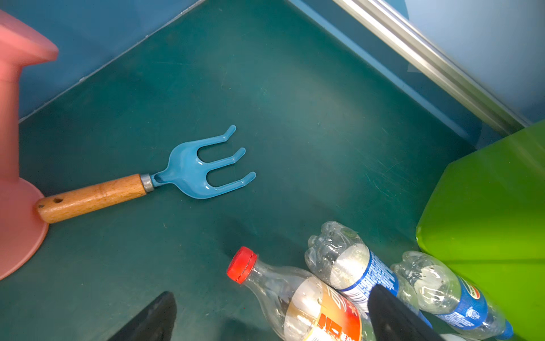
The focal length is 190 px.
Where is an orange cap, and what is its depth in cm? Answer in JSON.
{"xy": [245, 259], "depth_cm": 17.4}
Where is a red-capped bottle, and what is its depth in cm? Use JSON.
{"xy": [309, 313], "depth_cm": 16.5}
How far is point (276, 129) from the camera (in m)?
0.283
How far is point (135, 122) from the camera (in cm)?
22.8
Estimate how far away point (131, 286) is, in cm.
18.2
